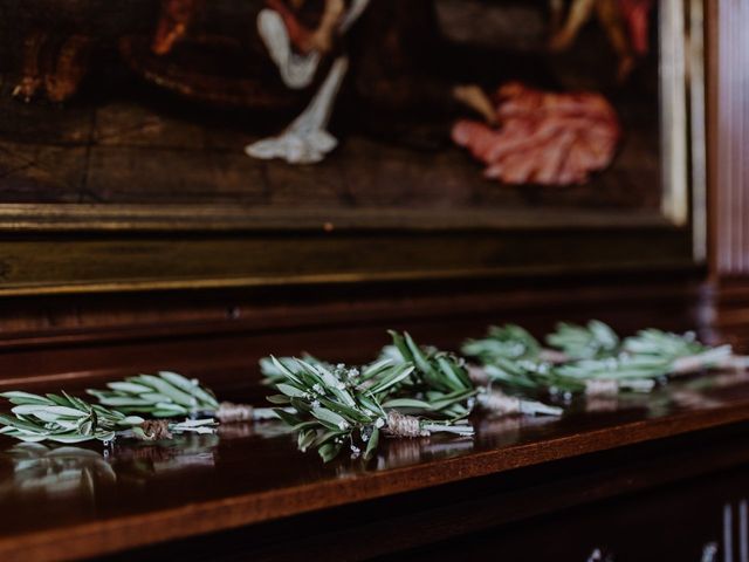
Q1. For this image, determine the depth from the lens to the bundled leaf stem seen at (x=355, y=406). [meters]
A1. 0.594

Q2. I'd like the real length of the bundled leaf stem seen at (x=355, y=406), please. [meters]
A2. 0.100

